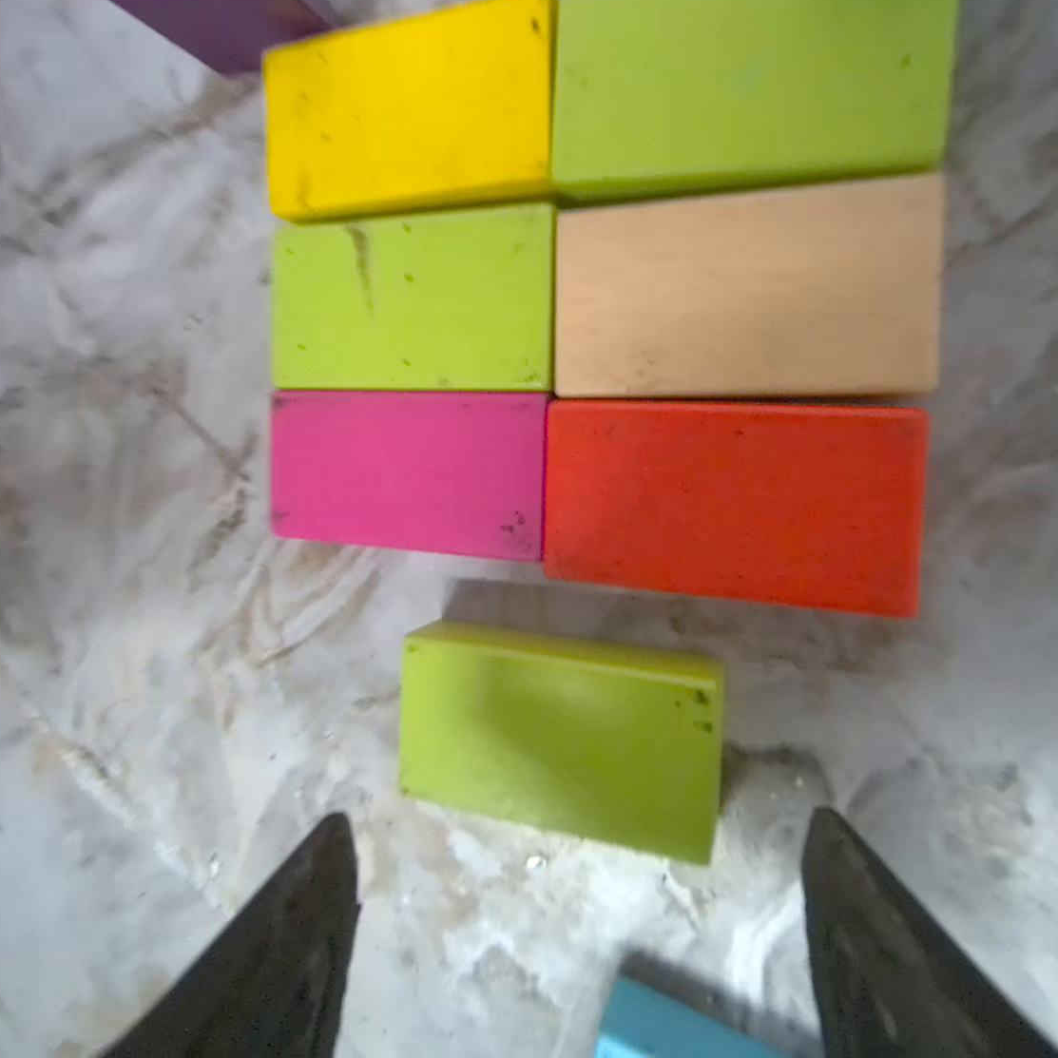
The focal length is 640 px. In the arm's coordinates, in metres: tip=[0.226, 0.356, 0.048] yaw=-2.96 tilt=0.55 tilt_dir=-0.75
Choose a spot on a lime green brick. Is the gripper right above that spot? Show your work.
Lime green brick: at (566, 735)
Going straight down, the gripper lands at: (618, 796)
Gap right in the image ≈ -0.010 m
Gap up in the image ≈ 0.009 m
Image right, in the arm's axes = (cos(yaw), sin(yaw)) = (cos(-2.96), sin(-2.96)) = (-0.984, -0.181)
Image up, in the arm's axes = (-sin(yaw), cos(yaw)) = (0.181, -0.984)
Move = gap right × image right + gap up × image up = -0.010 × (-0.984, -0.181) + 0.009 × (0.181, -0.984) = (0.011, -0.007) m
Target = tip + move = (0.226, 0.356) + (0.011, -0.007) = (0.237, 0.349) m
Length of the move = √(0.011² + (-0.007)²) = 0.013 m
Lined up (within 0.02 m)? 0.013 < 0.02, so yes
